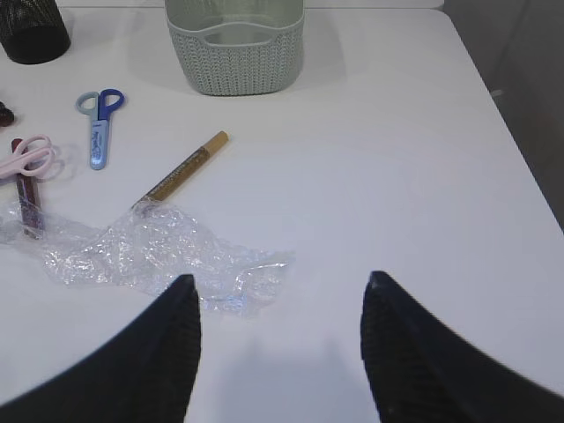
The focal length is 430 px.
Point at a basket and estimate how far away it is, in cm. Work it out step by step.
Position in the image: (236, 45)
Edges: (174, 48), (302, 48)
Size in pixels = 302 - 174 = 128 px
Physical size: about 14.1 cm
Depth = focal length * physical size / size in pixels = 430 * 14.1 / 128 = 47.4 cm
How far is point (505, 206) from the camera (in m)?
0.428
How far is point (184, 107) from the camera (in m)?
0.509
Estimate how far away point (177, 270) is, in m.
0.377
